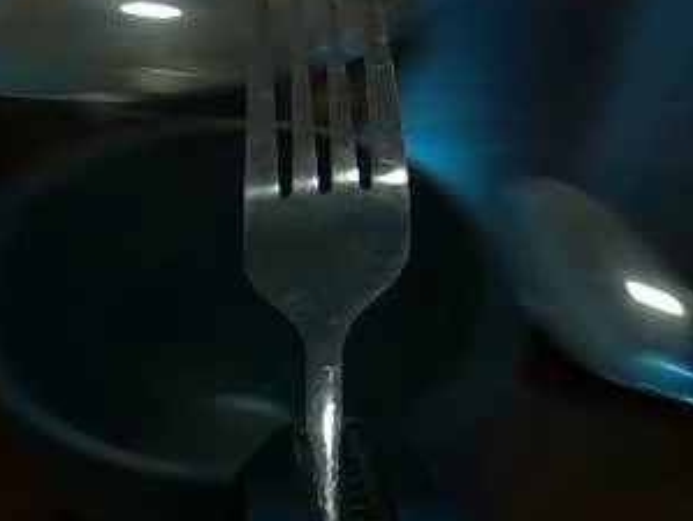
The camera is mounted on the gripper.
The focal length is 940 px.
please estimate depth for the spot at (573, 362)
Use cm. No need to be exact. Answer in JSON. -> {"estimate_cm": 24}
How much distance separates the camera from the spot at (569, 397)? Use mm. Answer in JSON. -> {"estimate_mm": 235}
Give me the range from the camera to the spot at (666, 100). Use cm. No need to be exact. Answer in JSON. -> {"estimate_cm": 35}
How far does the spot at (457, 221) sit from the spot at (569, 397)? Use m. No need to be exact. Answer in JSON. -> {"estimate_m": 0.08}
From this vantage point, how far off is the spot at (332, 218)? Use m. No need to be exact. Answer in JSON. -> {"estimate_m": 0.13}
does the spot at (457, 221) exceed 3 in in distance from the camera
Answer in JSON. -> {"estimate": true}
